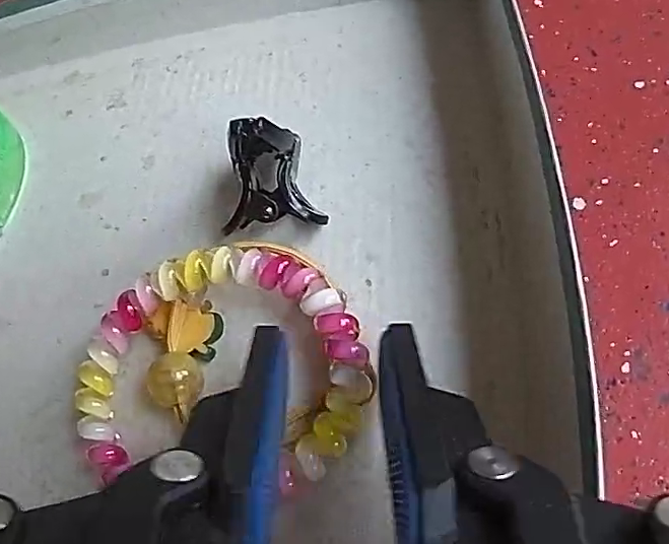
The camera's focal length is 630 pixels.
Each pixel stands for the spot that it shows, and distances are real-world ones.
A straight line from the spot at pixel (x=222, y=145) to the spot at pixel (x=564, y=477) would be 13 centimeters long.
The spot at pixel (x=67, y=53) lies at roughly 21 centimeters from the camera.
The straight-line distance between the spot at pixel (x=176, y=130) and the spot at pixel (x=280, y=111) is 3 centimeters.
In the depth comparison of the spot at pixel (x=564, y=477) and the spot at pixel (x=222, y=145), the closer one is the spot at pixel (x=564, y=477).
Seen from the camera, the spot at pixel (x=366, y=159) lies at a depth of 17 centimeters.
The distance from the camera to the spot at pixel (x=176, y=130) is 19 centimeters.
